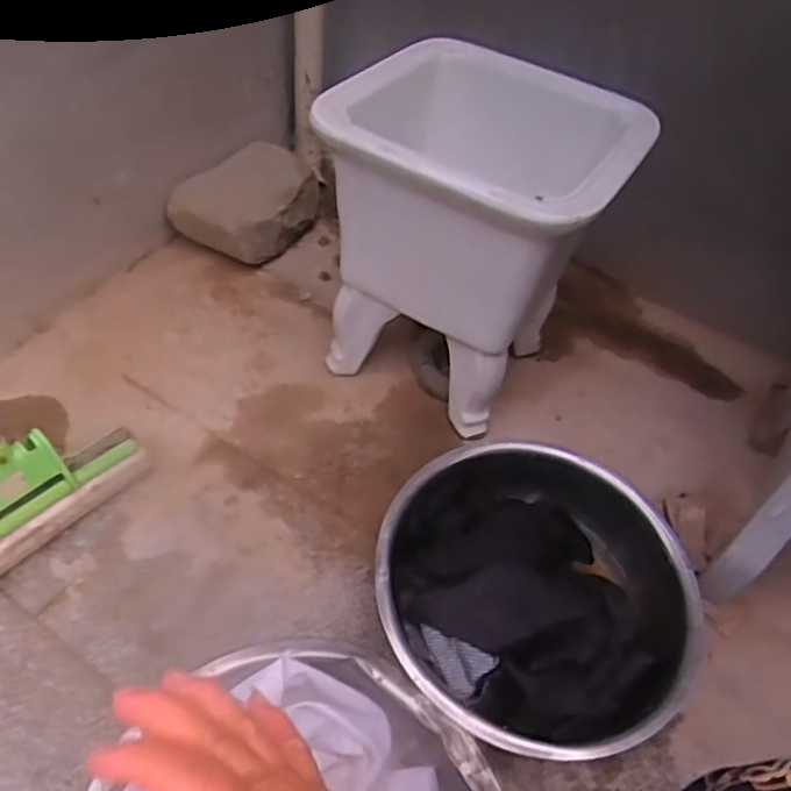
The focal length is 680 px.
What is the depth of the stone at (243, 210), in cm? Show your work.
Edges: (185, 237), (308, 167)
Actual span ~ 23.8 cm
Span in pixels = sqrt((308 - 185)**2 + (237 - 167)**2) = 142 px
Depth = focal length * actual span / span in pixels = 680 * 23.8 / 142 = 114.0 cm
